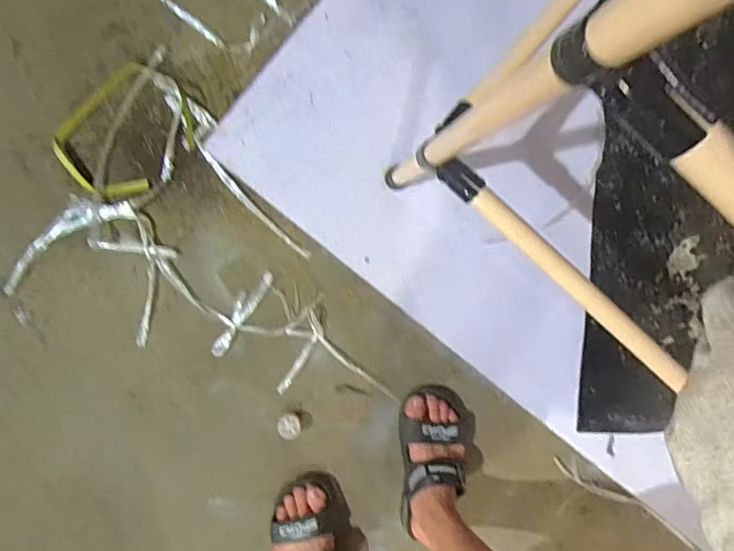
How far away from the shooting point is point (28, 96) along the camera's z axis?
2.775 ft

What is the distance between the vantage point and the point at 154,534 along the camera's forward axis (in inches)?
35.35

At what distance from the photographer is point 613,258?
0.92 metres

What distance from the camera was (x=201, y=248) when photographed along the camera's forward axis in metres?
0.87

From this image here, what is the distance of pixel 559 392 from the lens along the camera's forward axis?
904mm

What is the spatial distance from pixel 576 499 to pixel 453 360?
33.9cm

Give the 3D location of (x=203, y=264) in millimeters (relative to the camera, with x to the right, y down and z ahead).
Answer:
(-257, -18, 870)

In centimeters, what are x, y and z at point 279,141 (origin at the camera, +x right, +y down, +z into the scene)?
(-13.1, -20.2, 83.2)

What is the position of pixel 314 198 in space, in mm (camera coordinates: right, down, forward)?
(-81, -118, 850)

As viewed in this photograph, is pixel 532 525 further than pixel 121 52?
Yes

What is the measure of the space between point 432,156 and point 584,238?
0.43 meters

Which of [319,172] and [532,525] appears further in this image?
[532,525]

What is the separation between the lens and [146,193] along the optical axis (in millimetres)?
851

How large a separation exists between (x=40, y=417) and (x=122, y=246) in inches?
11.84

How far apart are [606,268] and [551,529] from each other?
46.9cm

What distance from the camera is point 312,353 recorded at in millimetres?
904

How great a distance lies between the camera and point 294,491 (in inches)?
35.39

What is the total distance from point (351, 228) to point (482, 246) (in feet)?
0.70

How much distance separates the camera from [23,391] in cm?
86.8

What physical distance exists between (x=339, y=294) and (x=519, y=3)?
0.54 meters

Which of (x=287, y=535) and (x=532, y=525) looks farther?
(x=532, y=525)
